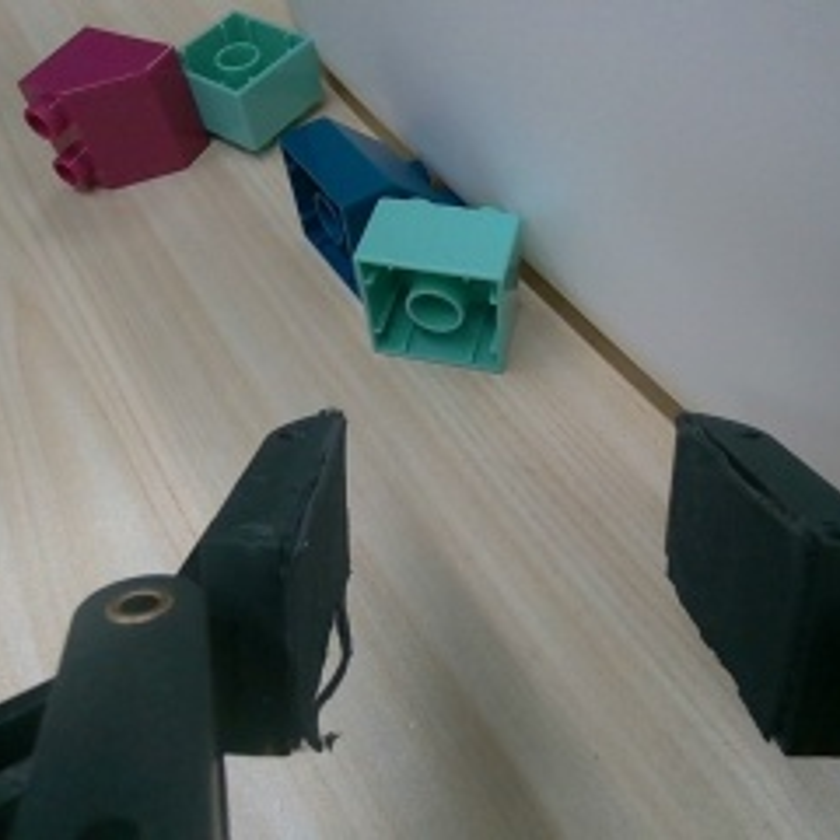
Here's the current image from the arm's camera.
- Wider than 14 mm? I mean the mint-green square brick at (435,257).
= yes
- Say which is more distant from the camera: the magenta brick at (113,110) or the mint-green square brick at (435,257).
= magenta brick
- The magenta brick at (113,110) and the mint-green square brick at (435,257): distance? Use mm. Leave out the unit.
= 112
